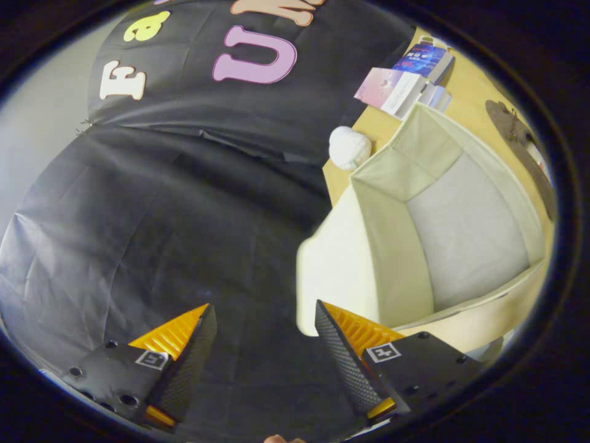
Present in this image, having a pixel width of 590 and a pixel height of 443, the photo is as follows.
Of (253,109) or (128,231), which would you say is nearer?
(128,231)

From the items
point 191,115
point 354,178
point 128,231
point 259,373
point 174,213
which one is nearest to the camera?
point 354,178

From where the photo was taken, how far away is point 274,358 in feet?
1.36

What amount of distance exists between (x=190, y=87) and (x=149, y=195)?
565 mm

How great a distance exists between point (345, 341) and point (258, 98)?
0.89 metres

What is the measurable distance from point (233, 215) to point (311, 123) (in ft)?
1.88

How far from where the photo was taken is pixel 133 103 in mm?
549

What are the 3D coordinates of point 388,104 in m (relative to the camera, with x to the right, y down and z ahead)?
(0.230, -0.310, 0.354)

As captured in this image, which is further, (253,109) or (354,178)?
(253,109)

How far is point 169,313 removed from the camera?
382 mm

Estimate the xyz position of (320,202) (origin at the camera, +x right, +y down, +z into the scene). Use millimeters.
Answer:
(112, -96, 867)

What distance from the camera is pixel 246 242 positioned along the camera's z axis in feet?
1.95

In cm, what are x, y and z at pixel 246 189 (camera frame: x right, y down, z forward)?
(-18.3, -14.0, 74.2)

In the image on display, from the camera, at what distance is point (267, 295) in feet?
1.71

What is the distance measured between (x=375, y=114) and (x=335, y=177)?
1.038ft

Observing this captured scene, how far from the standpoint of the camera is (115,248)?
14.92 inches

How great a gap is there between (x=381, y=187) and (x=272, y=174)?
585 millimetres

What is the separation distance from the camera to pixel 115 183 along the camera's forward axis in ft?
1.52

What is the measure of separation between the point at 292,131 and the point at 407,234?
73.0cm

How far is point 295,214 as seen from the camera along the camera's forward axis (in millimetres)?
763

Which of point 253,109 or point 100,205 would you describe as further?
point 253,109

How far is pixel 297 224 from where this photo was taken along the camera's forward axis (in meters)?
0.71

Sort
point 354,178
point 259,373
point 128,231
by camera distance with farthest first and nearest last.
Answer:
point 128,231 → point 259,373 → point 354,178
